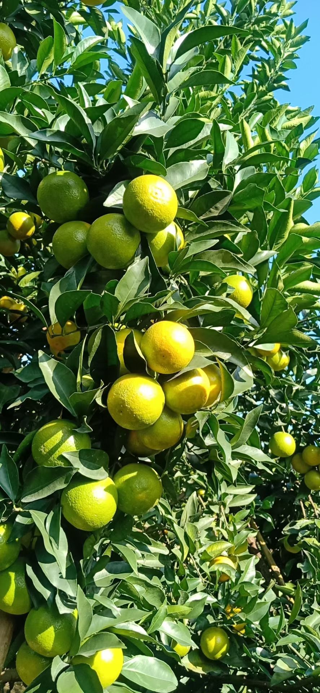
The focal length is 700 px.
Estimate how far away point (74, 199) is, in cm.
87.1
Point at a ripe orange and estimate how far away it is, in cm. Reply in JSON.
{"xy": [149, 203], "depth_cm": 79.5}
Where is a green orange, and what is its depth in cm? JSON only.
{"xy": [57, 443], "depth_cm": 78.3}
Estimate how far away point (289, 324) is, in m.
0.904
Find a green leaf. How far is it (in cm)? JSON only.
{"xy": [206, 36], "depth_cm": 85.9}
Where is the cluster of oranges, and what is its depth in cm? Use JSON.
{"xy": [165, 395], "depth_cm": 84.7}
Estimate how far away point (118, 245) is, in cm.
81.3
